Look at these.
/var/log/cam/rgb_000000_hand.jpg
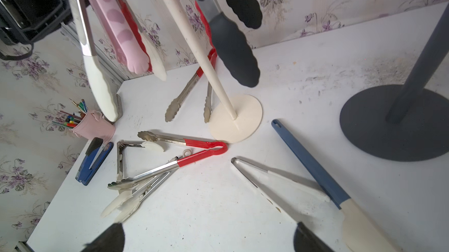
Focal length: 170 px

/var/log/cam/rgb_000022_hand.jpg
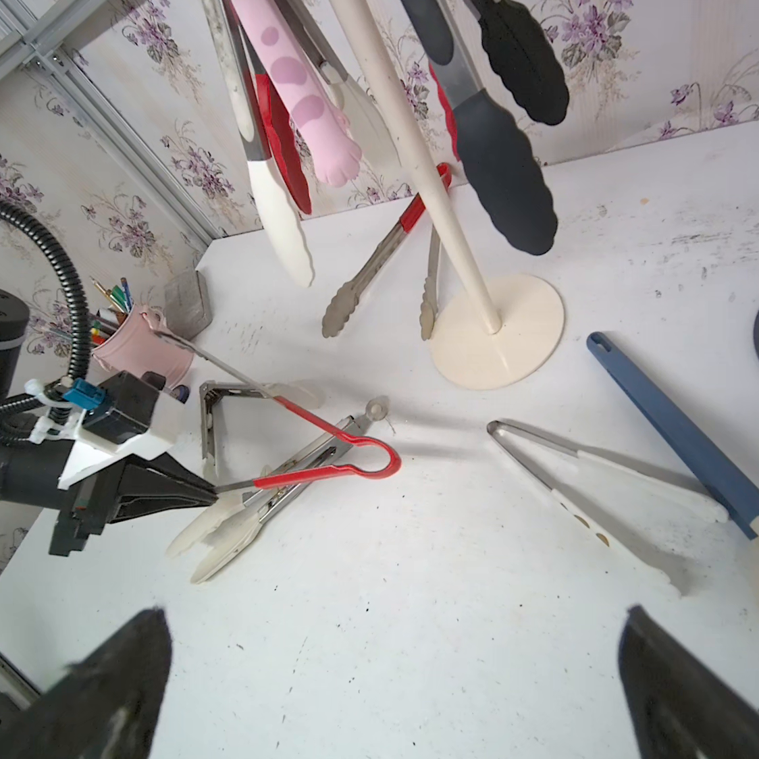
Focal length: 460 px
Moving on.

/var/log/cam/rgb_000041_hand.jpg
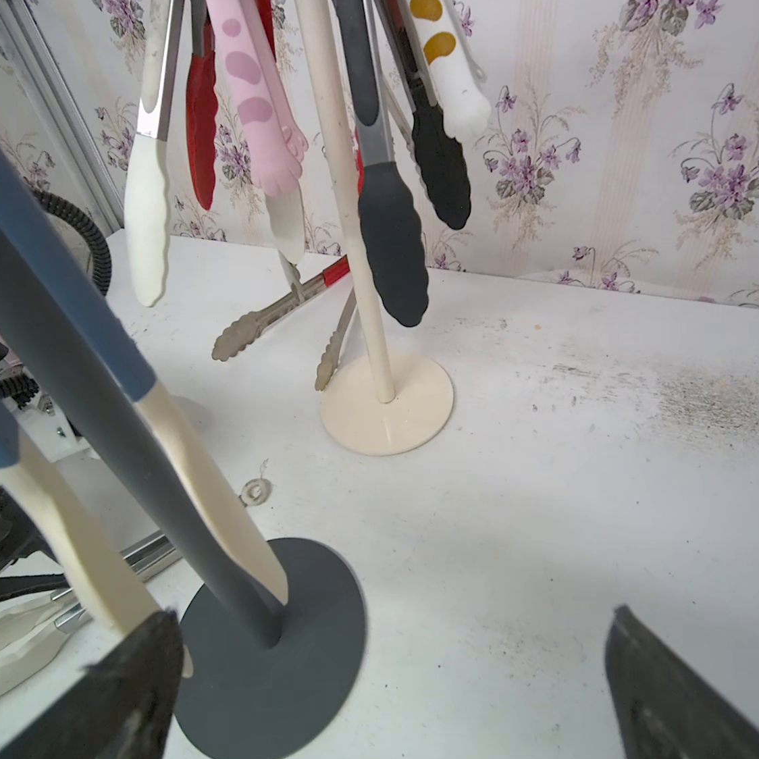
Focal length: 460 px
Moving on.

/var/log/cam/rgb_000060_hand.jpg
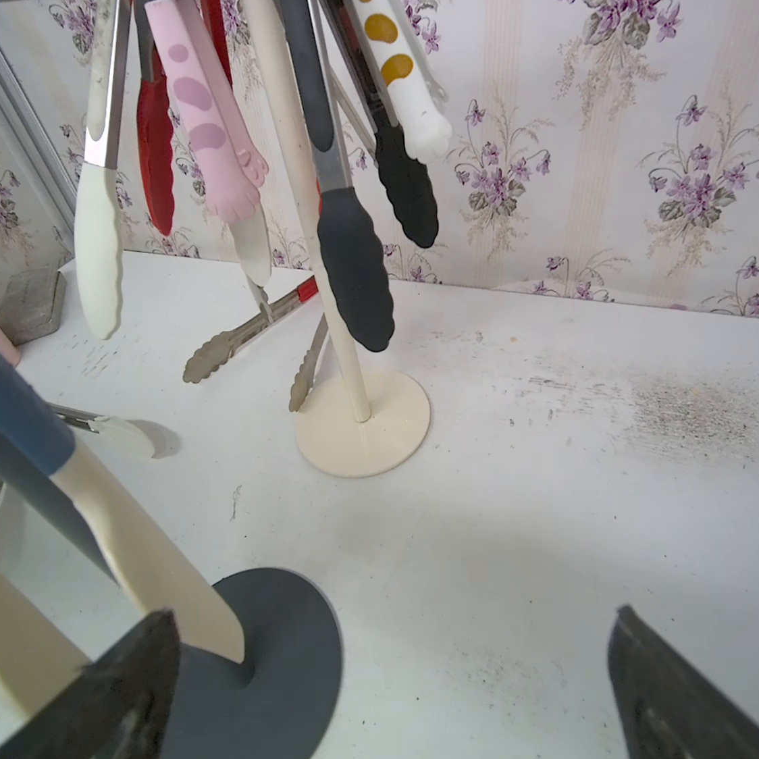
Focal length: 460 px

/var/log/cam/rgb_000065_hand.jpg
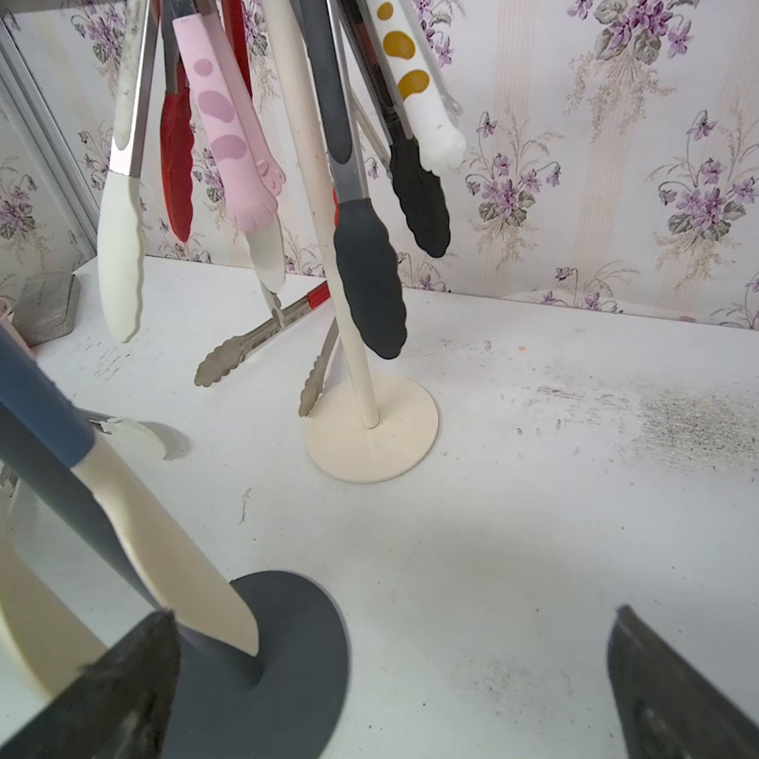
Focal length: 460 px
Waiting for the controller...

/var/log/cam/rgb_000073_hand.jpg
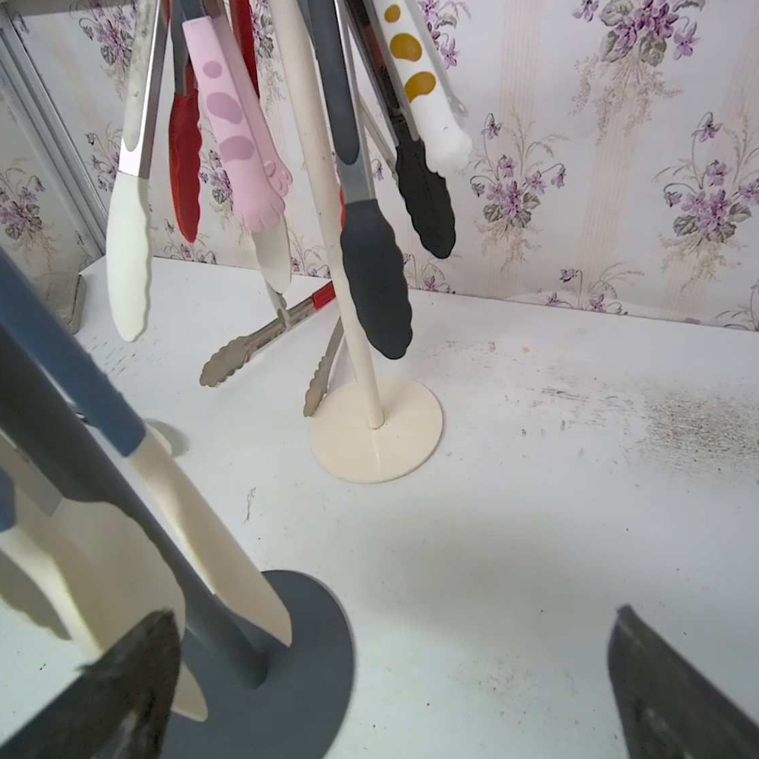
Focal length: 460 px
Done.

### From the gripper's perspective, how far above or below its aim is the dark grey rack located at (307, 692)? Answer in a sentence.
Jog 226 millimetres down.

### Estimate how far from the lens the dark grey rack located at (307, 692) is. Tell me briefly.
Somewhere near 307 millimetres.

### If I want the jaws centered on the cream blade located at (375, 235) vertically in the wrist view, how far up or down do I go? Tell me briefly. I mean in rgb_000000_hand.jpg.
98 millimetres down relative to the gripper axis.

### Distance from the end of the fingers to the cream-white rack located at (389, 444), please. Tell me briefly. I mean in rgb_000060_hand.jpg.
Close to 343 millimetres.

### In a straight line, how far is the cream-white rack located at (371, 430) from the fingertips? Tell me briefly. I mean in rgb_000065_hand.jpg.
About 369 millimetres straight-line.

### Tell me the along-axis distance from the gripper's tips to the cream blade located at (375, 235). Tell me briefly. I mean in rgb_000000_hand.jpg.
Around 70 millimetres forward.

